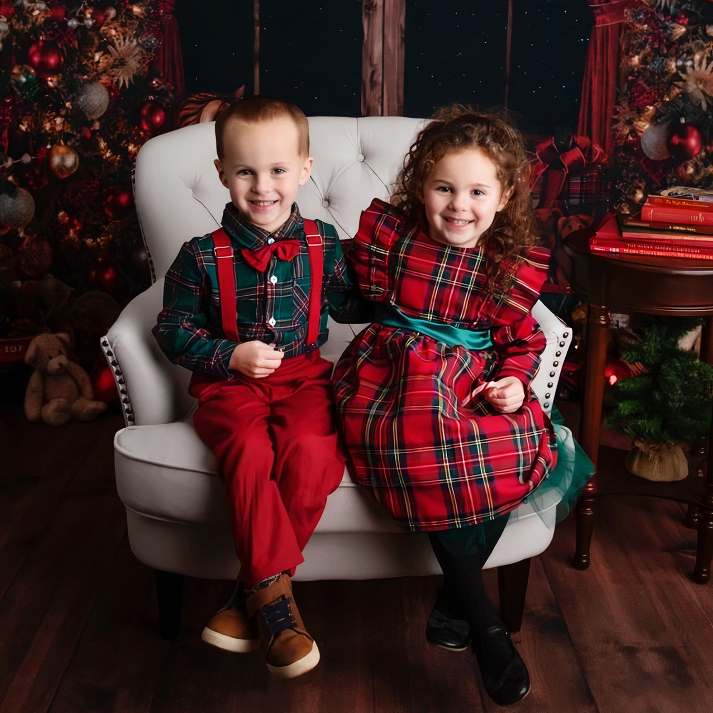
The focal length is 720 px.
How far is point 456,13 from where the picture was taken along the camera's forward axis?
6.86 ft

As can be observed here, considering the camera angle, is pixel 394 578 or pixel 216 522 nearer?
pixel 216 522

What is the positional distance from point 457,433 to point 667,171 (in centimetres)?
148

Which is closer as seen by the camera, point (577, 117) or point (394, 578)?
point (394, 578)

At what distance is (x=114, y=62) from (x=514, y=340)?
1616 mm

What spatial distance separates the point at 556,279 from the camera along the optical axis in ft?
7.55

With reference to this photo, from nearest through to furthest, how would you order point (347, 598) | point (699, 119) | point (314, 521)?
point (314, 521) < point (347, 598) < point (699, 119)

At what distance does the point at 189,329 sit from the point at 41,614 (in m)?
0.65

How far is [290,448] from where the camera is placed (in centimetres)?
113

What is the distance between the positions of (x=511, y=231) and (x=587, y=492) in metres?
0.62

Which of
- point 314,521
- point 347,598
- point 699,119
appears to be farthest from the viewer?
point 699,119

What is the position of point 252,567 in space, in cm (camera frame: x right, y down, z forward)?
(-15, 31, 107)

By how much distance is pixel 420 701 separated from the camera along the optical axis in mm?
1210

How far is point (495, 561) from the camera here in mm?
1241

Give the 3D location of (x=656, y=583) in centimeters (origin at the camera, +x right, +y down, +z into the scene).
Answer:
(64, 48, 152)

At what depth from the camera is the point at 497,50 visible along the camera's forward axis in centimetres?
212

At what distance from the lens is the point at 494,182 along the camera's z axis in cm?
120

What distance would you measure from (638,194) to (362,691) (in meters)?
1.69

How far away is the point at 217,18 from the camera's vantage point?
213 cm

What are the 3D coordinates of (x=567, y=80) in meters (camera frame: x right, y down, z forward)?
(0.63, -0.82, 2.13)

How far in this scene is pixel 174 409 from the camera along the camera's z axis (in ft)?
4.49

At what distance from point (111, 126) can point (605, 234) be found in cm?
156

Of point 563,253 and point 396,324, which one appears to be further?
point 563,253
